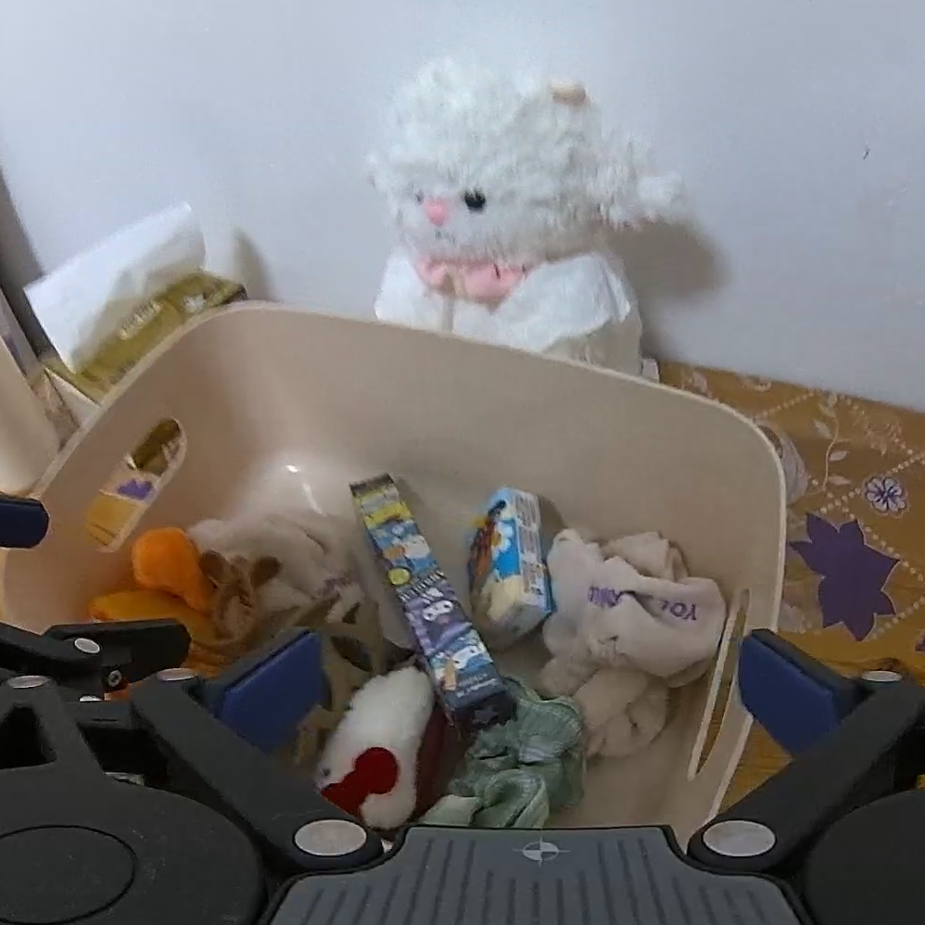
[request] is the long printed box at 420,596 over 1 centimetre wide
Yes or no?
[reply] yes
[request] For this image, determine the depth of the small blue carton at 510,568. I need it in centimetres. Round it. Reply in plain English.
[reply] The distance from the camera to the small blue carton at 510,568 is 30 centimetres.
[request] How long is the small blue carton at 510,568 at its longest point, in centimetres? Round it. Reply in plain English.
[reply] The longest side of the small blue carton at 510,568 is approximately 7 centimetres.
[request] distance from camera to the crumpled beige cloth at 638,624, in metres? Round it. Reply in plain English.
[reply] In camera coordinates, the crumpled beige cloth at 638,624 has a depth of 0.26 metres.
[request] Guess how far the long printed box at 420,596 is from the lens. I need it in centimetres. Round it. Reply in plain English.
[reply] From where the picture was taken, the long printed box at 420,596 is about 29 centimetres away.
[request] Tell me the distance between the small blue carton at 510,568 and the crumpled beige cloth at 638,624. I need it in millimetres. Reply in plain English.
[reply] The straight-line distance between the small blue carton at 510,568 and the crumpled beige cloth at 638,624 is 66 millimetres.
